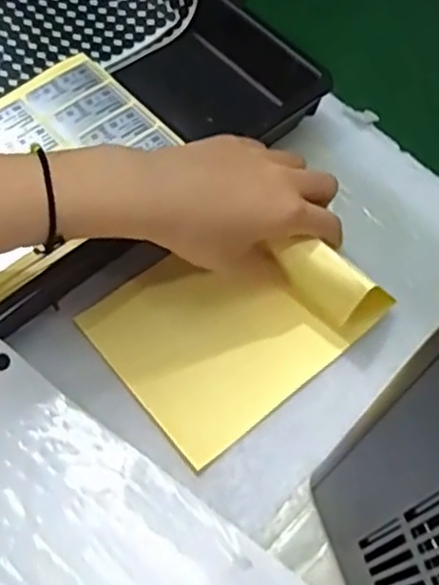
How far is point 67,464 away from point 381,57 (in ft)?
4.773

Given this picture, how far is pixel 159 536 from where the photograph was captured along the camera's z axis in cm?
38.4

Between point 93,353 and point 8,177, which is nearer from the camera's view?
point 8,177

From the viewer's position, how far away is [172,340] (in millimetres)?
442

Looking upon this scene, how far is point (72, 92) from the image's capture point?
1.586ft

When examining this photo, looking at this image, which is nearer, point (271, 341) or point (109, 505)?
point (109, 505)

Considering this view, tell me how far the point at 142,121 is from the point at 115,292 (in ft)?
0.394

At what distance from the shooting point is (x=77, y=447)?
403mm

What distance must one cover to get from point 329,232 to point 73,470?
201 millimetres

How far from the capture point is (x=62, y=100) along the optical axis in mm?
481

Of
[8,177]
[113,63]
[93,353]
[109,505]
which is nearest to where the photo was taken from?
[8,177]

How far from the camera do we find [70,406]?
41.0 cm

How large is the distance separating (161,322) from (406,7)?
4.552ft

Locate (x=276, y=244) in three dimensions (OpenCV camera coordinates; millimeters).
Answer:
(34, -29, 435)

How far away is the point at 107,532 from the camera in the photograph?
0.381m

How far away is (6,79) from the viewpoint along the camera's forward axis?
1.681ft

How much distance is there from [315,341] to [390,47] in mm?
1354

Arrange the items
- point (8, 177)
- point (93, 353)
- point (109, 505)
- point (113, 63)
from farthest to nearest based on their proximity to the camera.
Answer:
1. point (113, 63)
2. point (93, 353)
3. point (109, 505)
4. point (8, 177)

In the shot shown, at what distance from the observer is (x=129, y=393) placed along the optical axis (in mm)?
424

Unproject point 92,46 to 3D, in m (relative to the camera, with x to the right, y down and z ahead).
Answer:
(-0.097, -0.189, 0.535)

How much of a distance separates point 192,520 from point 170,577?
0.030m

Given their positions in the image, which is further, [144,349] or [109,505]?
[144,349]

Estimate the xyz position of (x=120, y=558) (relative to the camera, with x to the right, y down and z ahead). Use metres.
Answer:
(-0.052, 0.138, 0.377)
